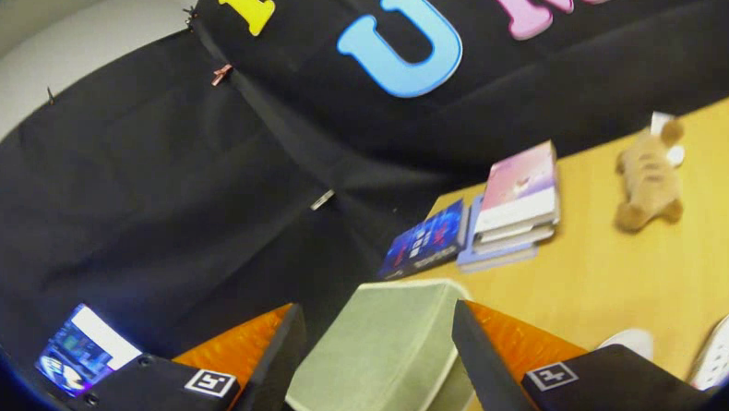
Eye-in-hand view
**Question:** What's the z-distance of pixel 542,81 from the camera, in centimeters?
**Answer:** 58.3 centimeters

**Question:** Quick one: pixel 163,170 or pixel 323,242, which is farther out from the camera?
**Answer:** Pixel 323,242

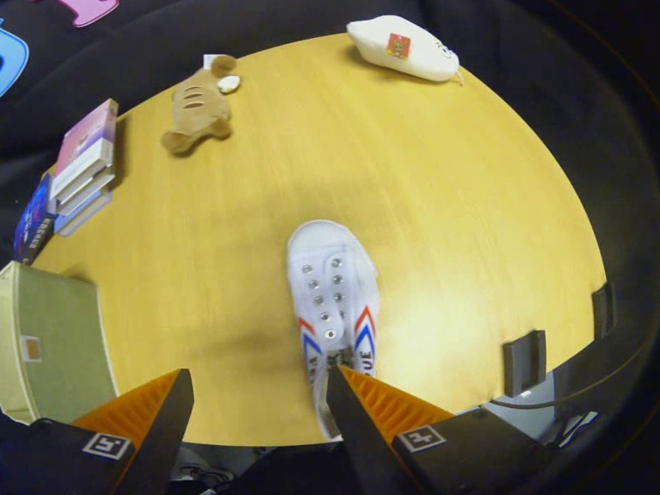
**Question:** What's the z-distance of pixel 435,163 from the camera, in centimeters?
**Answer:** 33.0 centimeters

